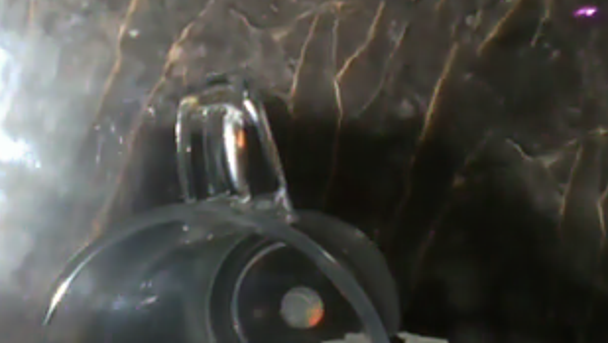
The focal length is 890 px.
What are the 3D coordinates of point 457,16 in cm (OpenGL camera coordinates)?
(7.2, 7.3, -42.8)

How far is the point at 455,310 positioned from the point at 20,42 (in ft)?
0.77

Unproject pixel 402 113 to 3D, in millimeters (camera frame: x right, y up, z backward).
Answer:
(46, 27, -420)

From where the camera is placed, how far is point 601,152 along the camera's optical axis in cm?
45.3

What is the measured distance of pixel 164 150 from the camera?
386 millimetres

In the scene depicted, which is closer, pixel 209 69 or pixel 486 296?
pixel 209 69

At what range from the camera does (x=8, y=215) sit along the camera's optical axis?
366 mm

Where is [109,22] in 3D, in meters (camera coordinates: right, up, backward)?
(-0.084, 0.064, -0.377)

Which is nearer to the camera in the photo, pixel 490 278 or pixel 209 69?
pixel 209 69

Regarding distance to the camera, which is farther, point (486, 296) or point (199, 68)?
point (486, 296)

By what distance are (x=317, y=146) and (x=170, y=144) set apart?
2.69 inches

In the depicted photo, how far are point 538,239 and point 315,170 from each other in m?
0.12

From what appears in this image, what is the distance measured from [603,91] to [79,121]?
0.26 metres

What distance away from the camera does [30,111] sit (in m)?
0.37

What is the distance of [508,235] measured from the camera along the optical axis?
439 millimetres

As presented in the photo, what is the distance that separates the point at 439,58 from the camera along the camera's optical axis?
0.43 m

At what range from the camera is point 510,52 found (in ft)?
1.43

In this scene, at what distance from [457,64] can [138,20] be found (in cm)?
15.2

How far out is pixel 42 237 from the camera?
14.58 inches

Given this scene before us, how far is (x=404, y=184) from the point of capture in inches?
16.60

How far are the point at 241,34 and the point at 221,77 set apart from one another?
0.86 inches
